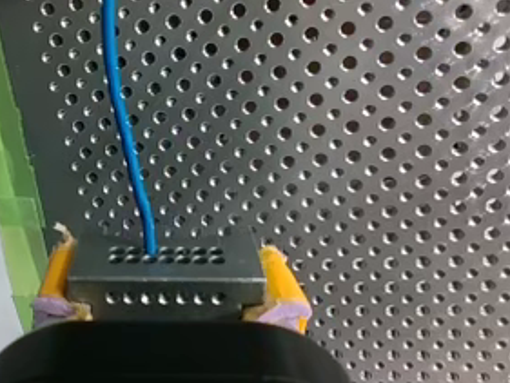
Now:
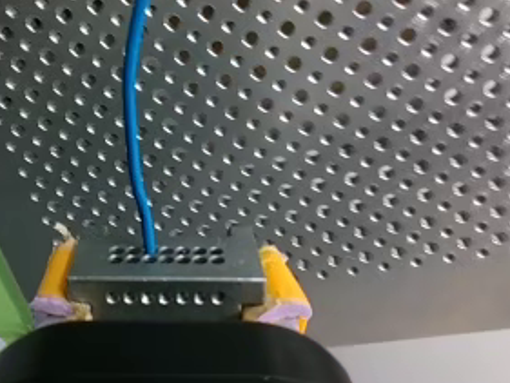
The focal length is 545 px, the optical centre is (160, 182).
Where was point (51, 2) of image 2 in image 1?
[155, 131]
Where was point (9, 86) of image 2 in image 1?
[104, 188]
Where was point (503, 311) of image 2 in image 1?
out of view
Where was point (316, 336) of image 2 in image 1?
out of view
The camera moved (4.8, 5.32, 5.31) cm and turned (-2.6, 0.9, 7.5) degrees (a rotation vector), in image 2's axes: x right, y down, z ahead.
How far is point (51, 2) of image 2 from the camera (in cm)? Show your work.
Match in image 1: (155, 131)
Lens distortion: small
With the camera's turn undone = (155, 131) rotated by (2.6, -0.9, -7.5) degrees = (138, 108)
Disparity in y = 108 − 2 = 106 px
Pixels from centre = 108 − 182 = -74 px
Depth = (focal length × move down − pixels from centre × move ahead) / disparity = (545 × 5.32 − (-74) × 5.31) / 106 = (2899.4 − (-392.94)) / 106 = 3292.34 / 106 = 31.1 cm
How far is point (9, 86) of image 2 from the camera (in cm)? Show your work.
Match in image 1: (104, 188)
Lens distortion: small
With the camera's turn undone = (104, 188) rotated by (2.6, -0.9, -7.5) degrees = (95, 171)
Disparity in x = 95 − 9 = 86 px
Pixels from centre = 95 − 160 = -65 px
Depth = (focal length × move right − pixels from centre × move ahead) / disparity = (545 × 4.8 − (-65) × 5.31) / 86 = (2616 − (-345.15)) / 86 = 2961.15 / 86 = 34.4 cm
